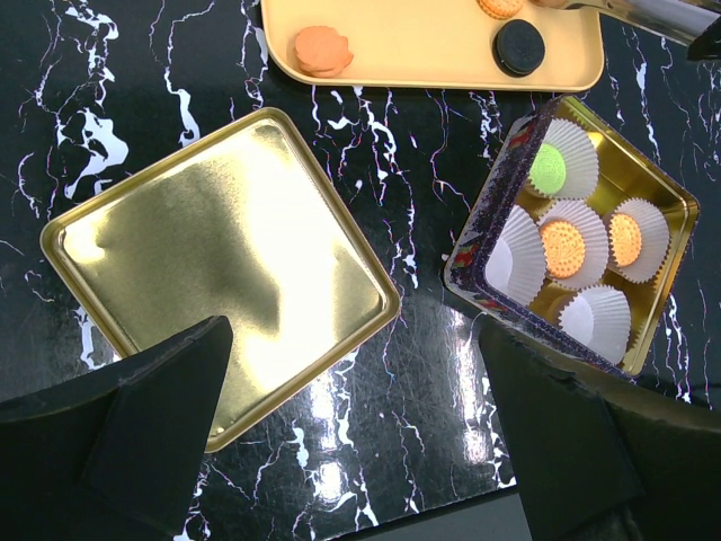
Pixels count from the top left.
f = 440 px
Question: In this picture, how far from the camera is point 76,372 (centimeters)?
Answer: 27.1cm

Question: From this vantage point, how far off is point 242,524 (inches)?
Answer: 11.7in

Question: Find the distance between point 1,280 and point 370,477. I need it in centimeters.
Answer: 27.6cm

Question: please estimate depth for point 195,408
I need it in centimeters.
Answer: 11.7cm

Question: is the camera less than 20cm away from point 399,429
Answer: No

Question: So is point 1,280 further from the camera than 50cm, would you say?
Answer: No

